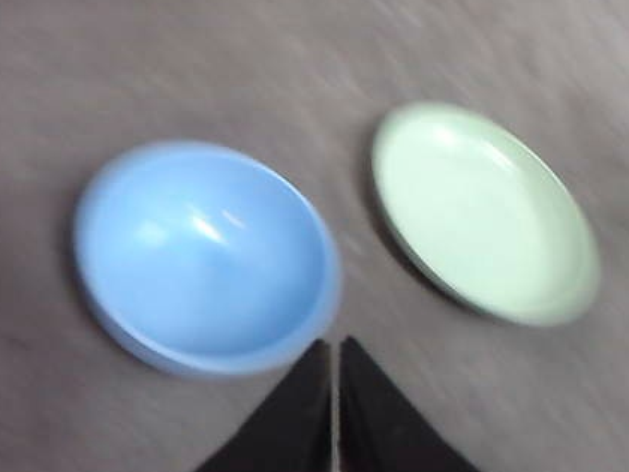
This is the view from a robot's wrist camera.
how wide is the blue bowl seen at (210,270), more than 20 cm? no
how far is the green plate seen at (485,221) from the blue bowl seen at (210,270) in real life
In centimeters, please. About 24.9 cm, straight-line.
